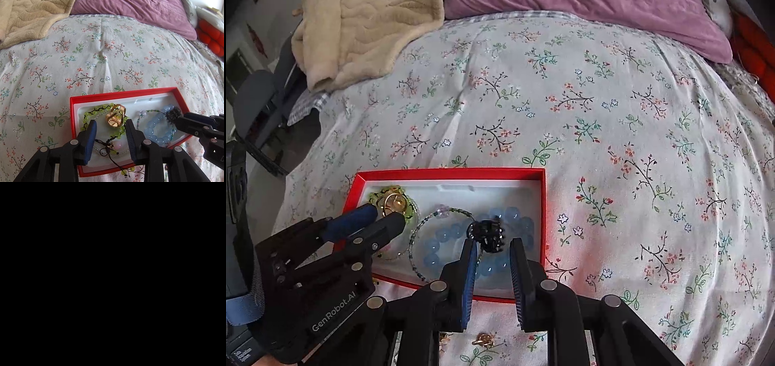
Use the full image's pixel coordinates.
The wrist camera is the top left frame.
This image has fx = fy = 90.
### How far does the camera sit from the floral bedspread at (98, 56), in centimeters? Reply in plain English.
The floral bedspread at (98, 56) appears at a camera distance of 23.7 cm.

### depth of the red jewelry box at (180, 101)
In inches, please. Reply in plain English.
The red jewelry box at (180, 101) lies at roughly 5.9 in from the camera.

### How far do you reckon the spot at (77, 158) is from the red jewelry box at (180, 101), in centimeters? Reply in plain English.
A string stretched from the spot at (77, 158) to the red jewelry box at (180, 101) would measure 17.4 cm.

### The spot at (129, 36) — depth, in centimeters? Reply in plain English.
From the viewpoint of this photo, the spot at (129, 36) is 28.6 cm away.

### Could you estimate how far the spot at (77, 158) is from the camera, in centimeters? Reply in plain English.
The spot at (77, 158) is at a depth of 5.8 cm.

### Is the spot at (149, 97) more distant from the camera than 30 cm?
Nope

